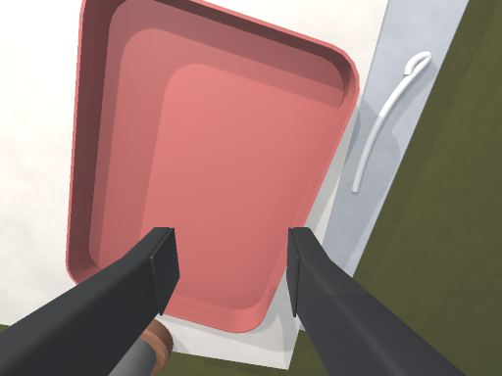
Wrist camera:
Prompt: which closer to fingertip, the tray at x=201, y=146 or the spot at x=237, y=3
Reply in plain English.
Response: Closest is the tray.

Prompt: does the gripper's pointing line pass within 28 millimetres of the spot at x=253, y=230
Reply YES or NO.
Response: NO

Prompt: How far forward of the tool tip is the spot at x=139, y=371, along the tool axis (mm)? Roughly is fine. Reply in plain English.
Response: About 102 millimetres along the axis.

Prompt: Report the spot at x=139, y=371's offset above or below the gripper's aim line in the gripper's own frame. Report lengths in mm. Roughly is fine. Reply in plain English.
Response: Offset is 218 millimetres down.

Prompt: how much left or right till im lined up with the spot at x=139, y=371
Report lengths in mm. Roughly is fine. Reply in plain English.
Response: About 117 millimetres left.

Prompt: Forward gap along the gripper's pointing direction between gripper tips and the spot at x=253, y=230 (mm)? Roughly is fine. Reply in plain English.
Response: It's 142 millimetres.

